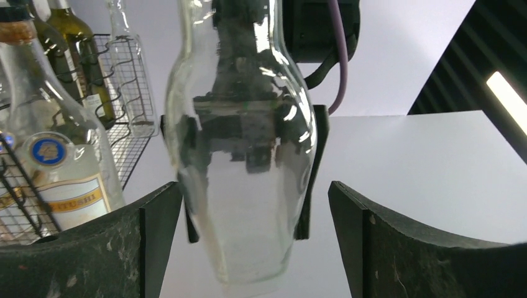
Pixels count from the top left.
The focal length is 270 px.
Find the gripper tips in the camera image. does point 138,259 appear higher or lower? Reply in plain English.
In the camera image, point 138,259 appears lower than the gripper tips.
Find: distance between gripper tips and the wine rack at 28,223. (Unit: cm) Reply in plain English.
The straight-line distance between the gripper tips and the wine rack at 28,223 is 28.4 centimeters.
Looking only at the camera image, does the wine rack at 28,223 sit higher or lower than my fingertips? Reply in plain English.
The wine rack at 28,223 is lower in the camera image.
